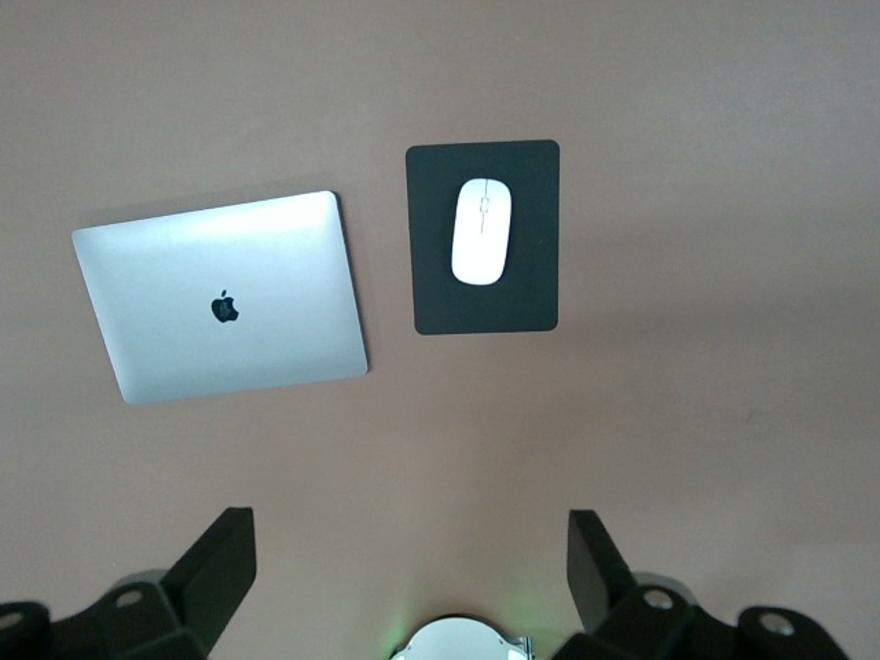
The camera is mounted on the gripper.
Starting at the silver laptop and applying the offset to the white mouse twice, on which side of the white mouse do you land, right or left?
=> right
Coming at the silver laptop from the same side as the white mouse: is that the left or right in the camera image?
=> right
